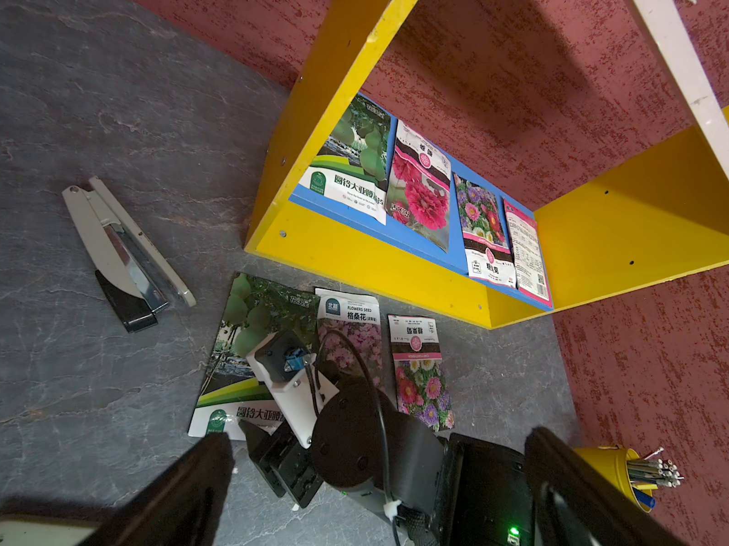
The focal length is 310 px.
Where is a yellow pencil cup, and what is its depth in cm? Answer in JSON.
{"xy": [606, 459], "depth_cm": 59.3}
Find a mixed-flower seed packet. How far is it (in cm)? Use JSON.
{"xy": [421, 385], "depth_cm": 49.8}
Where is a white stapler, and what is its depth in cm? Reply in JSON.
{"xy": [102, 220], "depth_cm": 30.2}
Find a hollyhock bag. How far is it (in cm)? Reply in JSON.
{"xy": [418, 196], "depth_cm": 41.6}
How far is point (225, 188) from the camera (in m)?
0.418
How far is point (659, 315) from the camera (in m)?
0.703
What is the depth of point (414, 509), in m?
0.169
